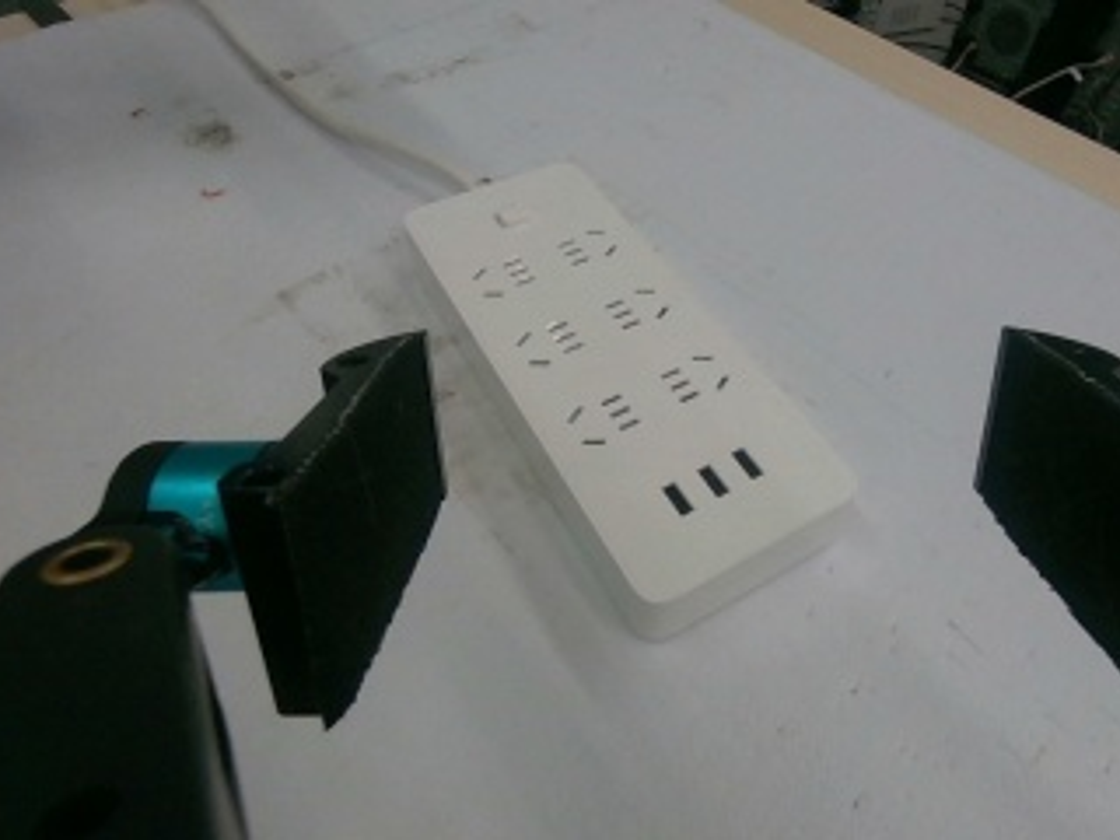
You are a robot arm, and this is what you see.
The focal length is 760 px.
Input: Let's figure out how wide the strip seen at x=624, y=386 is. Answer in a sentence.
Output: The width of the strip seen at x=624, y=386 is 0.085 m.
Input: Need depth of the strip seen at x=624, y=386 from the camera. Answer in a sentence.
Output: The z-distance from the camera to the strip seen at x=624, y=386 is 0.269 m.
